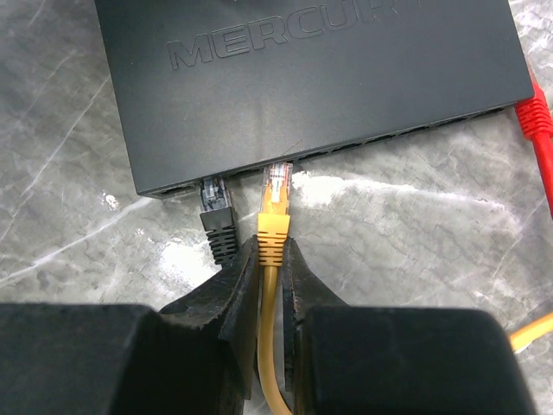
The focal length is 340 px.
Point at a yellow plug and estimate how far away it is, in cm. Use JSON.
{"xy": [276, 186], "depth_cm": 14.2}
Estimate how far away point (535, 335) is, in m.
0.147
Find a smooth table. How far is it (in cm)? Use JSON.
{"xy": [415, 225], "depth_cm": 15.3}
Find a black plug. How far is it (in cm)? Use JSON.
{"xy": [217, 212], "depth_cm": 14.1}
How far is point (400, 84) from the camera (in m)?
0.130
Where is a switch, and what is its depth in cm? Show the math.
Pixel: (320, 86)
Opposite edges: (117, 101), (512, 15)
Apparent size = √((512 − 117)² + (101 − 15)²) = 404 px
Actual size ≈ 15.7 cm
Distance from the camera = focal length × actual size ÷ apparent size = 340 × 15.7 ÷ 404 = 13.2 cm
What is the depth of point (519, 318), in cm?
15.0
